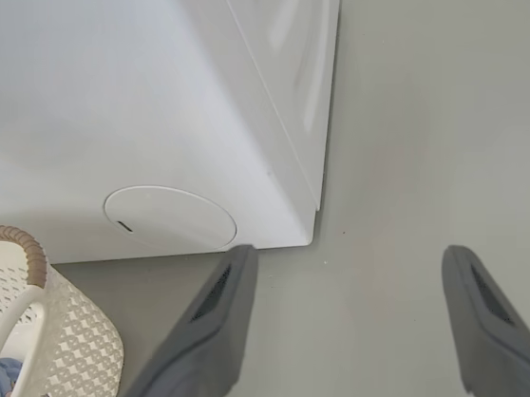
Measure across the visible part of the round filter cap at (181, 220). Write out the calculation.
Actual size: about 10.7 cm
Edges: (110, 220), (234, 220)
Size in pixels = 234 - 110 = 124 px
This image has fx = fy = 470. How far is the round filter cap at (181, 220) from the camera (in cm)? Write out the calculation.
Depth = focal length * actual size / size in pixels = 470 * 10.7 / 124 = 40.6 cm
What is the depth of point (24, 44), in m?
0.237
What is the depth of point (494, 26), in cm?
53.4
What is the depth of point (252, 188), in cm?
33.5
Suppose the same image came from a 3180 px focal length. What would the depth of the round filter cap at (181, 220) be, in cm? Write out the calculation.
Depth = focal length * actual size / size in pixels = 3180 * 10.7 / 124 = 274.4 cm
